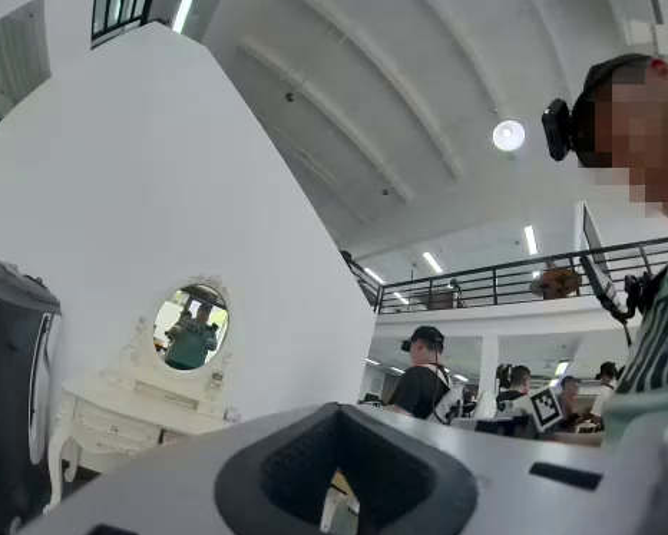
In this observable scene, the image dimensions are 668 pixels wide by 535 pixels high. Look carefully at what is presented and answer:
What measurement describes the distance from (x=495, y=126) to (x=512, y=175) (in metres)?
1.266

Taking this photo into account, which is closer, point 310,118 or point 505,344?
point 505,344

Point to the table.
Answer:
[129, 420]

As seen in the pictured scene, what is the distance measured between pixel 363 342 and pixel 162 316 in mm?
1857

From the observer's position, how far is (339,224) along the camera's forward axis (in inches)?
279.57

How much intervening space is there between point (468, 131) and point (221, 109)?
4.948 meters

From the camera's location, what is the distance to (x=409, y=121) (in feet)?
14.442

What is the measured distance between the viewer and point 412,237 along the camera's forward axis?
570.6 cm

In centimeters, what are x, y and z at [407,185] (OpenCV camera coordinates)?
(198.8, -225.8, 564.4)

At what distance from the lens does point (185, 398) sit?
1007 mm

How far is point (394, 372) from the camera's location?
5.765m

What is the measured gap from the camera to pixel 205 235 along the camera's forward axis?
4.575 ft

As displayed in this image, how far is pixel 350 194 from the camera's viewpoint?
243.58 inches

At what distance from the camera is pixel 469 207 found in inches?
192.70

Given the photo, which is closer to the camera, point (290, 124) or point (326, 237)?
point (326, 237)

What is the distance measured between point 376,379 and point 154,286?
589.5cm

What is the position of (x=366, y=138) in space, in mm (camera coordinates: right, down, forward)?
(773, -3177, 4969)
